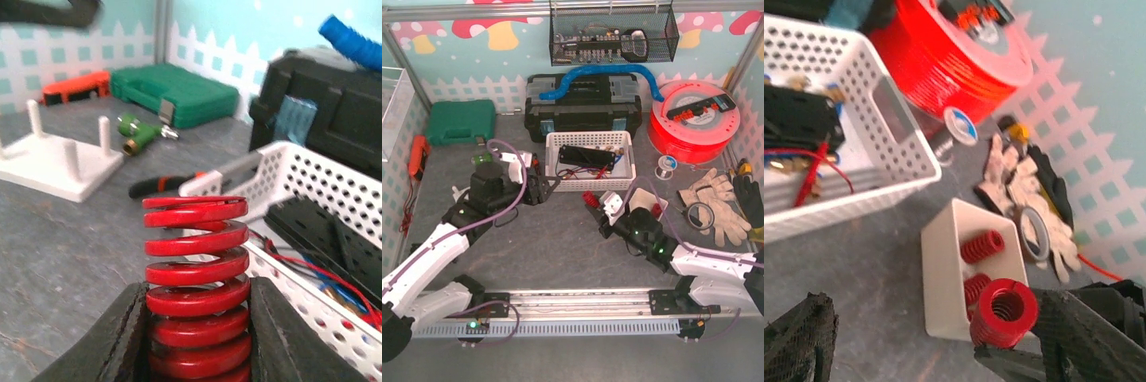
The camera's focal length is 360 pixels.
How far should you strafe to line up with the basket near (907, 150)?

The left/right gap between the gripper fingers and the basket near (907, 150) measures 43 millimeters to the left.

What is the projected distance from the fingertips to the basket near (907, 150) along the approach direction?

The gripper's remaining advance to be level with the basket near (907, 150) is 334 millimeters.

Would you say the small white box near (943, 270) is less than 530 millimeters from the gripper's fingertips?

yep

